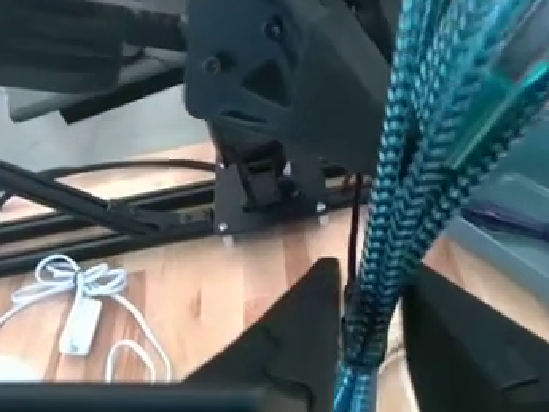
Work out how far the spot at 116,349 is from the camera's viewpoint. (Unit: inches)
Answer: Roughly 19.5 in from the viewpoint.
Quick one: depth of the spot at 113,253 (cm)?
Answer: It's 59.1 cm away.
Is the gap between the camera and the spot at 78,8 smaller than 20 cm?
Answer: yes
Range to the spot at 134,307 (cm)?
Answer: It's 52.2 cm away.
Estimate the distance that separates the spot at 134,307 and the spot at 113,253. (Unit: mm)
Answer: Best guess: 93 mm.
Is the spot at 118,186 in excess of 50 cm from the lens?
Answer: yes
